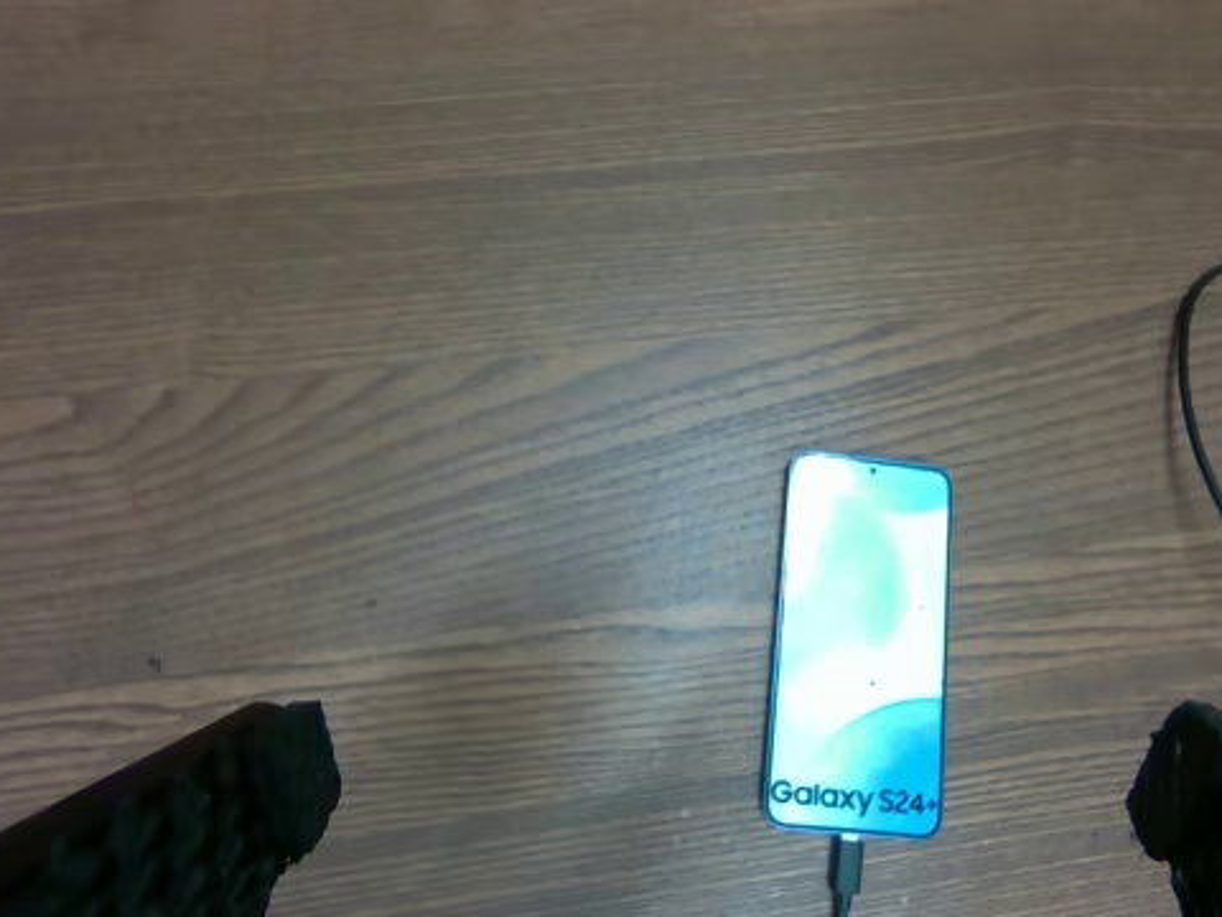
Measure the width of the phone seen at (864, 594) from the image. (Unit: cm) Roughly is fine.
7 centimetres
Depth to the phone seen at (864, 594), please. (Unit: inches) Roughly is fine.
14 inches
